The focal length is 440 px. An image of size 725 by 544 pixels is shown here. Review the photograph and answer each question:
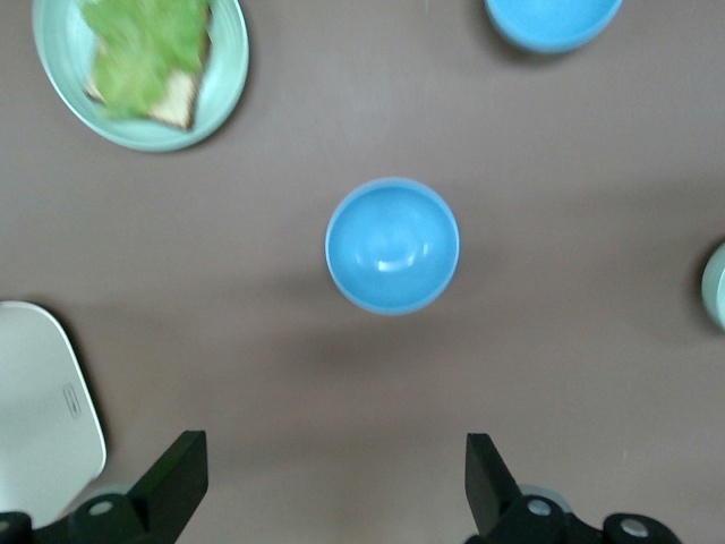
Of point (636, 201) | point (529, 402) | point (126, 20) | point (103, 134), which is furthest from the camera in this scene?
point (529, 402)

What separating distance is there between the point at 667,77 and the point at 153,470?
0.574 metres

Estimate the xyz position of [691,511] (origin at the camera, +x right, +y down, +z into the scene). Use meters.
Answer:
(0.433, 0.312, 0.580)

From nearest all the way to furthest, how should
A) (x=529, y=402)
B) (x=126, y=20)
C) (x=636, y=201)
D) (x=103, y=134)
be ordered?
(x=126, y=20) < (x=103, y=134) < (x=636, y=201) < (x=529, y=402)

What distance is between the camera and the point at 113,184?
0.472 metres

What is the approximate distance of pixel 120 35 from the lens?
0.409 metres

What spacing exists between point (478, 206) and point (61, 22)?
460mm

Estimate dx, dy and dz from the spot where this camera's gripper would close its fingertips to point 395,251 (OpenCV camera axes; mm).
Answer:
(43, -91, 319)

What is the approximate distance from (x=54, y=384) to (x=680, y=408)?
732 mm

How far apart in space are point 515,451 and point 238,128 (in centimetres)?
50.8

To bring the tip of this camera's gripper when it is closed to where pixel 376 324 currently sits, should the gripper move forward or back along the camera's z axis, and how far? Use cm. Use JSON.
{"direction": "forward", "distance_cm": 35.0}

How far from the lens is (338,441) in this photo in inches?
21.51

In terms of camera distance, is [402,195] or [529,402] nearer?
[402,195]

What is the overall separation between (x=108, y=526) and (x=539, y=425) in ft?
1.785

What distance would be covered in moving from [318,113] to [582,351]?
412mm

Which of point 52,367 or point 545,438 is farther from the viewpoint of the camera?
point 545,438

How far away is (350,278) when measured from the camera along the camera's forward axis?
0.468 metres

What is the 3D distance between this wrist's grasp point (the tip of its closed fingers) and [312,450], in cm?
41.8

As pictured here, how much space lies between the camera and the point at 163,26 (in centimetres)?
41.1

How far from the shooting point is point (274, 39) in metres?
0.445

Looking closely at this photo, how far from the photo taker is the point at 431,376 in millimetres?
529

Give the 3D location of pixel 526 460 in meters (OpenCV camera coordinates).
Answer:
(0.205, 0.235, 0.558)

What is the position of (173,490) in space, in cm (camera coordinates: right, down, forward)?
(-5.5, 6.1, 12.4)

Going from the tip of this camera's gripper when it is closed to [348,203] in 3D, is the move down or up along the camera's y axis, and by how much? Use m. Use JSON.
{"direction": "up", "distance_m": 0.137}

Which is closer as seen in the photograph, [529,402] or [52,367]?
[52,367]

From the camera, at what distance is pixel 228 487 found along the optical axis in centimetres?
55.8

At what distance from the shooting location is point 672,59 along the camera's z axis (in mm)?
457
